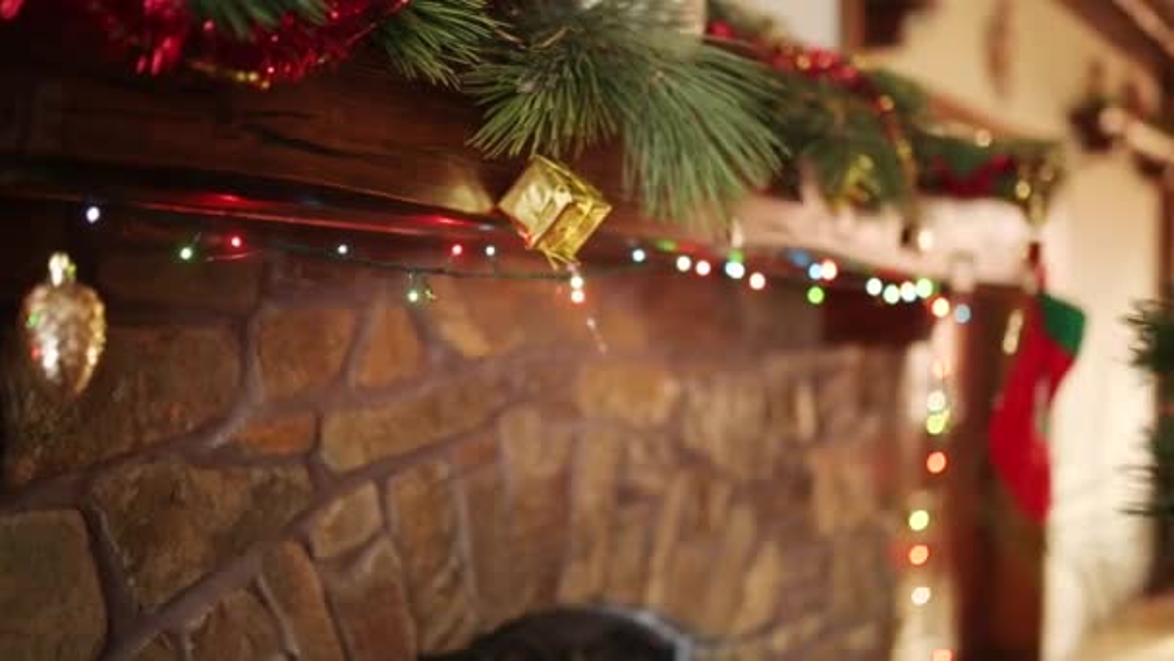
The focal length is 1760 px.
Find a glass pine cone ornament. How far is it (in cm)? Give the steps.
Location: (64, 329)
Opposite edges: (58, 254), (68, 397)
Size in the image = sqrt((68 - 58)^2 + (397 - 254)^2) = 143 px
Physical size: about 9.8 cm
Distance from the camera = focal length * physical size / size in the image = 1760 * 9.8 / 143 = 120.6 cm
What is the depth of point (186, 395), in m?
1.496
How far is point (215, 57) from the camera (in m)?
1.227
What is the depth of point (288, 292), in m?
1.576
